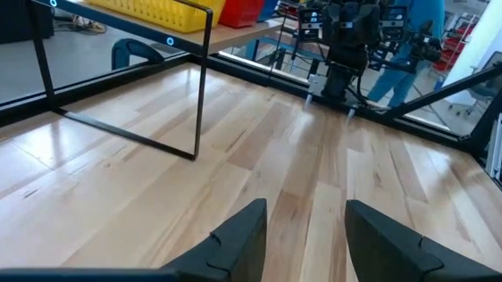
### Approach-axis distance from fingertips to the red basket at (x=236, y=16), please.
0.359 metres.

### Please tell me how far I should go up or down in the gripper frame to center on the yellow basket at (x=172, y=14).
Up: 0.099 metres.

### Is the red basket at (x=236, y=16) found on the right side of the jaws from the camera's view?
No.

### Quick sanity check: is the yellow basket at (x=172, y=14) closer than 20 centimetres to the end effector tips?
No.

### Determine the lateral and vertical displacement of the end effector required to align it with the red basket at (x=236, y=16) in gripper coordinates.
Left: 0.081 metres; up: 0.112 metres.

